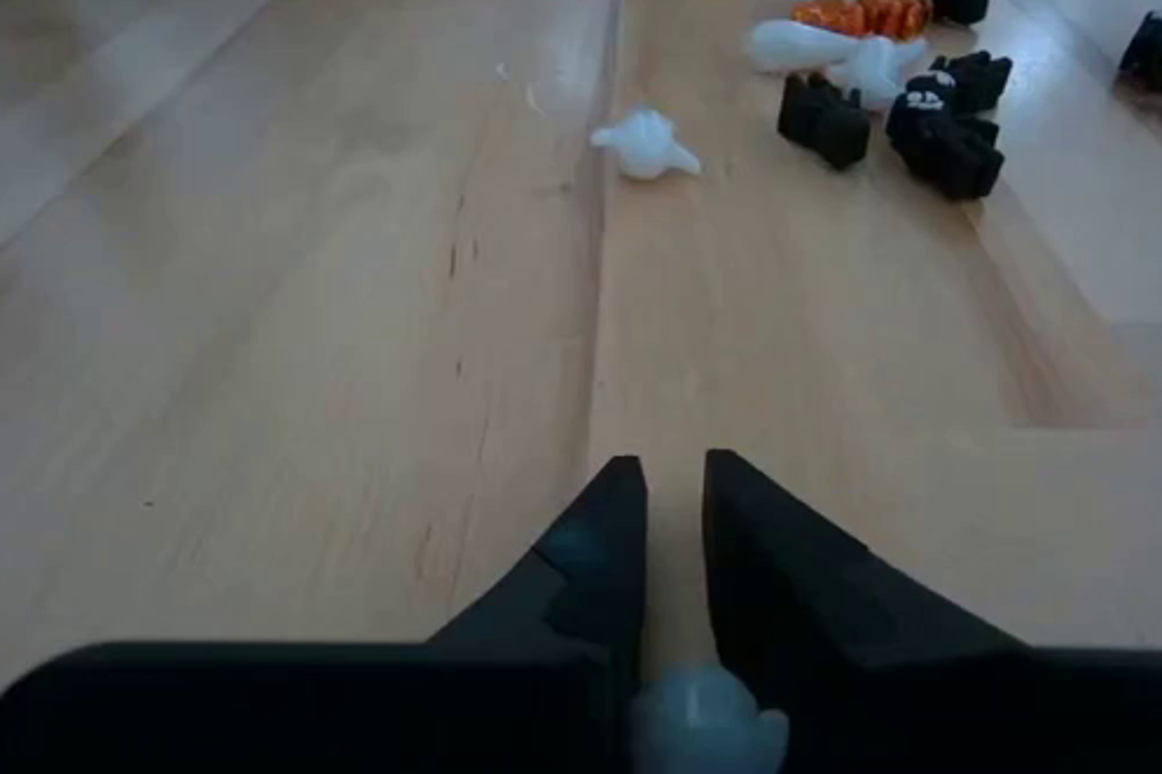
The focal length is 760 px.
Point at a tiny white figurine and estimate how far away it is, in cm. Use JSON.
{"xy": [791, 47], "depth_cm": 19.4}
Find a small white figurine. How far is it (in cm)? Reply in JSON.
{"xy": [641, 139], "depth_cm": 16.4}
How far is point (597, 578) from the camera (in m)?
0.068
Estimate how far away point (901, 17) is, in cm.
20.3
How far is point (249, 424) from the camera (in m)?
0.113
